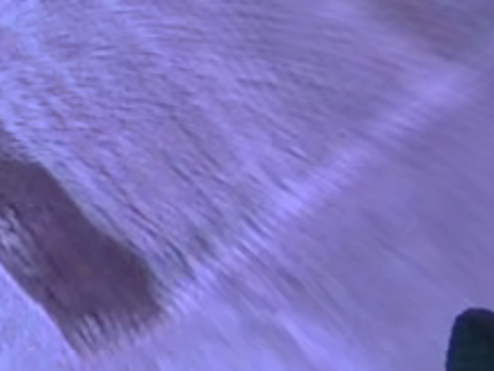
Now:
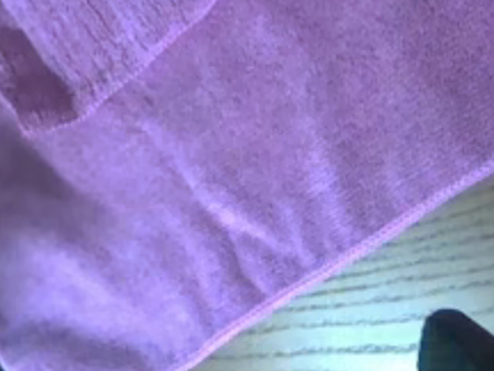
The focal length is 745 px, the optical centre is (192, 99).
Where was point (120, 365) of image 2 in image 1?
out of view
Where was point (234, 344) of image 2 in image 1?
out of view
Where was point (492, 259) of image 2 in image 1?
out of view
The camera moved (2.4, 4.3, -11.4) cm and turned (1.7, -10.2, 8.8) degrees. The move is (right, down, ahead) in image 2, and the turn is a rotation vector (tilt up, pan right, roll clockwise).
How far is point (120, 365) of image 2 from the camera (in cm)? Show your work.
Match in image 1: out of view, so can't triangulate
Depth by eye: about 34.8 cm
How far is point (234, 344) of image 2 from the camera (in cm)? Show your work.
Match in image 1: out of view, so can't triangulate
Depth by eye: about 31.8 cm
